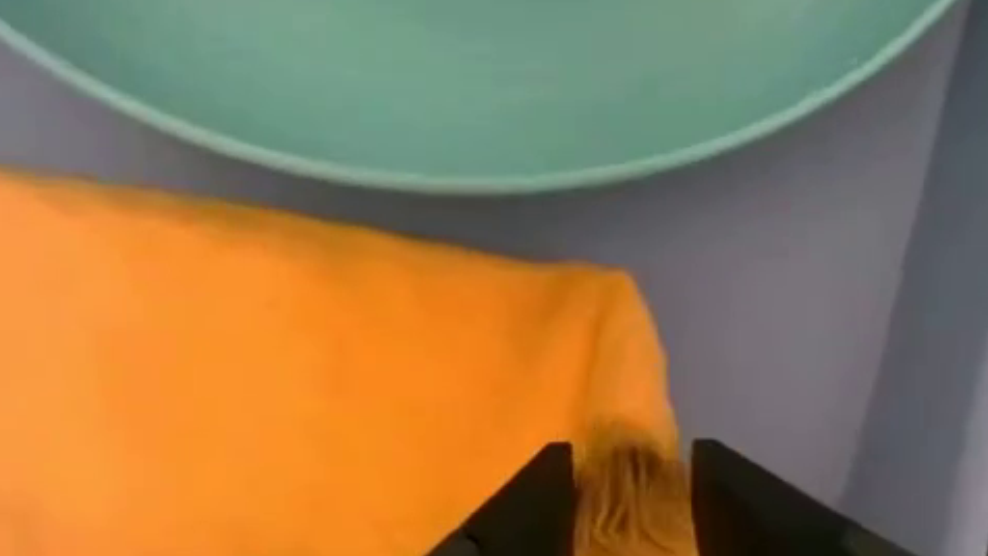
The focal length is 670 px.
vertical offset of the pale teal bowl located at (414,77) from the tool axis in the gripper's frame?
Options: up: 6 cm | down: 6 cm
up: 6 cm

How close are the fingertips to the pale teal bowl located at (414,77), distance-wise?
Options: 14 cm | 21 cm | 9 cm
9 cm

